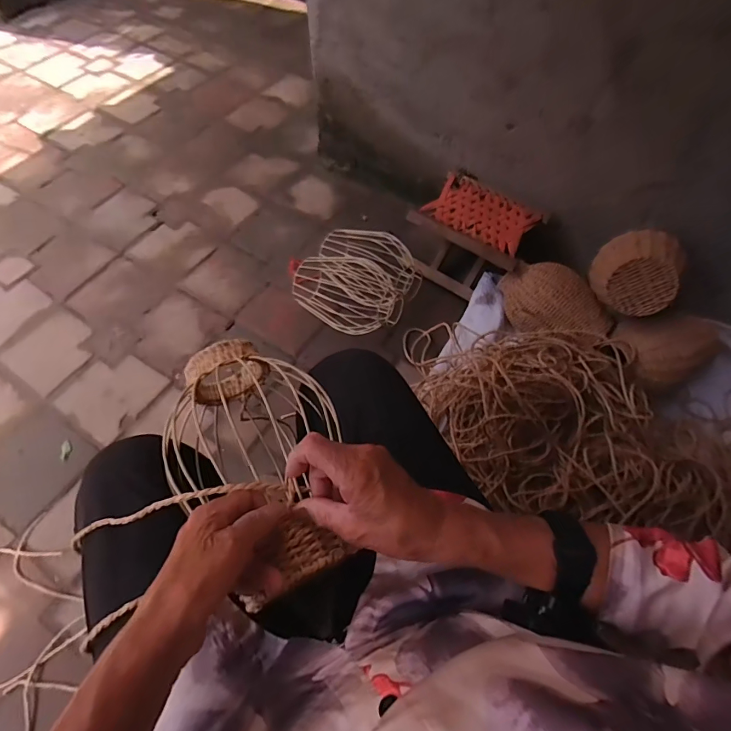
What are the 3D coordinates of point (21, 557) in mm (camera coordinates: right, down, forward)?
(-644, 360, 785)

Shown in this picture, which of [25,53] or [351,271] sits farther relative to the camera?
[25,53]

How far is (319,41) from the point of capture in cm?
107.9

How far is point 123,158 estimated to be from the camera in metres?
1.402

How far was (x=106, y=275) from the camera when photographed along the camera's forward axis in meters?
1.142

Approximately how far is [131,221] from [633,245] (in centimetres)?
132.4

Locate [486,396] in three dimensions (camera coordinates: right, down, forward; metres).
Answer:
(0.218, 0.056, 0.751)

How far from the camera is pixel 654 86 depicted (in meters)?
1.023

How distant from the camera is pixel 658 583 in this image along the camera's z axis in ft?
0.935

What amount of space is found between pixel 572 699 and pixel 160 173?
5.228ft

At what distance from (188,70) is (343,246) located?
48.00 inches

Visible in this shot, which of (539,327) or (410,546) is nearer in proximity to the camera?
(410,546)

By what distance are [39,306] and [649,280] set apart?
4.702 feet

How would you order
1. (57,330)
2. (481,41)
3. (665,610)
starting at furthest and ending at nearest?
(57,330)
(481,41)
(665,610)

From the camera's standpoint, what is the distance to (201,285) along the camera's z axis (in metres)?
1.135

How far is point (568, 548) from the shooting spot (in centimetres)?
30.9

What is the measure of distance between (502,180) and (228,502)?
3.578ft

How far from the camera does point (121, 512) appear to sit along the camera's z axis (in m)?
0.364

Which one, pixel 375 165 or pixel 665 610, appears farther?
pixel 375 165

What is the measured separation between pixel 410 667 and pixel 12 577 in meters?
0.872

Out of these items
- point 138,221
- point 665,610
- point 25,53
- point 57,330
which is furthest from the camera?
point 25,53

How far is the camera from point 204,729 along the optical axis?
29.4 cm

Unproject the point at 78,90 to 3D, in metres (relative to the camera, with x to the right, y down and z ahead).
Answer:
(-1.119, -1.074, 1.634)
